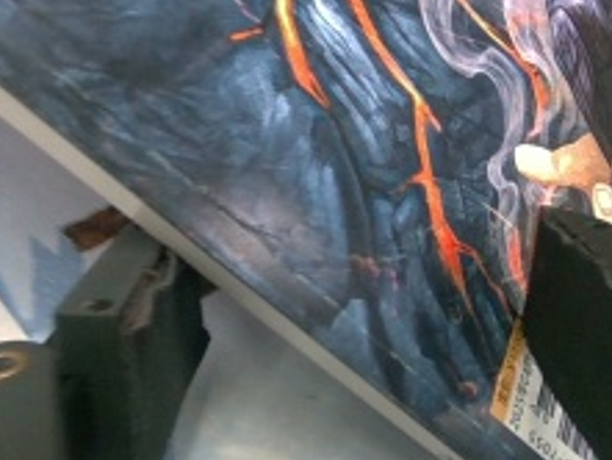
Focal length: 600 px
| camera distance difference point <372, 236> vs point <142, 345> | 2.0 cm. |
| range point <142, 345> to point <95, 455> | 1.4 cm. |
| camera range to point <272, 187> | 8.6 cm. |
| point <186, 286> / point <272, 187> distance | 1.9 cm. |
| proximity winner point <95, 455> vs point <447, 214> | Point <95, 455>. |
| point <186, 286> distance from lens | 8.5 cm. |
